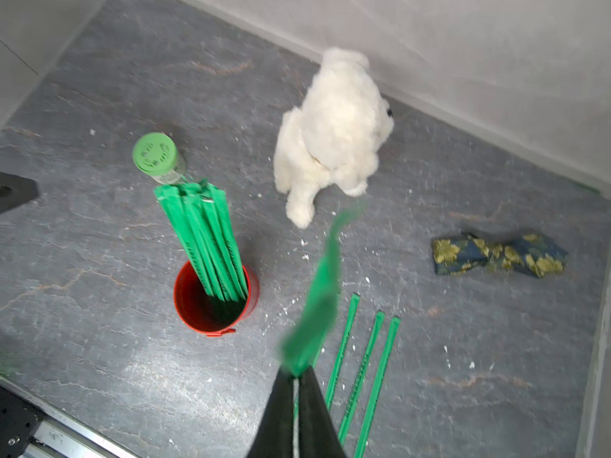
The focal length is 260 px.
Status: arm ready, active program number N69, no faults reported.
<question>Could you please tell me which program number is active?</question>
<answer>The active program number is N69.</answer>
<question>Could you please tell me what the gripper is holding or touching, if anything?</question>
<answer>The gripper appears to be holding a blurry green, strip-like object between its dark fingers.</answer>
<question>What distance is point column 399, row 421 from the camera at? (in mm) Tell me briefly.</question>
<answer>About 400 mm from the camera.</answer>
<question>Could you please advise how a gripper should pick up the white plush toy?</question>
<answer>Gently, around its soft body</answer>
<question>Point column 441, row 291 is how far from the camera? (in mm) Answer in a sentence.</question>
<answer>That's 447 mm.</answer>
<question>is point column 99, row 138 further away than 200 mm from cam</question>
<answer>Yes.</answer>
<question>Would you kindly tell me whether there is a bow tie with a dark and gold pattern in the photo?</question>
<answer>Yes, there is a dark bow tie with a gold pattern on the right side.</answer>
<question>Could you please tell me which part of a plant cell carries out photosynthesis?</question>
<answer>The chloroplast</answer>
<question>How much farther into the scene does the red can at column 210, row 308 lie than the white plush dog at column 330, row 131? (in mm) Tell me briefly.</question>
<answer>105 mm more distance.</answer>
